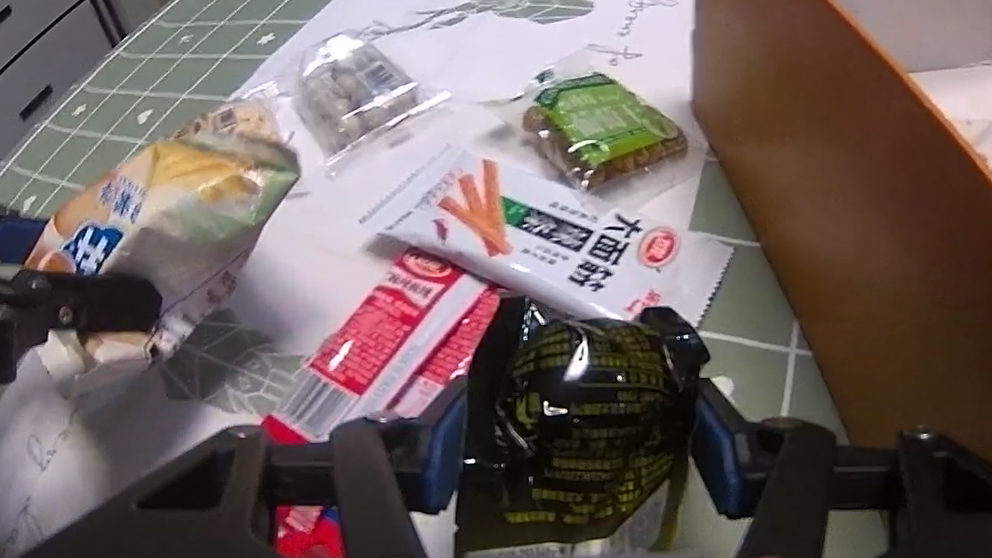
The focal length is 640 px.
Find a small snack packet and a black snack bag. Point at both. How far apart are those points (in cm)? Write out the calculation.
Small snack packet: pixel (504, 224), depth ≈ 25.0 cm
Black snack bag: pixel (581, 410), depth ≈ 11.8 cm
Difference across the image ≈ 4.8 cm
Depth difference = 25.0 - 11.8 = 13.2 cm
Total distance = √(difference across the image² + depth difference²) = √(4.8² + 13.2²) = 14.0 cm
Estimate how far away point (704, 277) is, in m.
0.242
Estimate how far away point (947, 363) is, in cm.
13.4
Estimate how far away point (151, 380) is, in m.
0.224
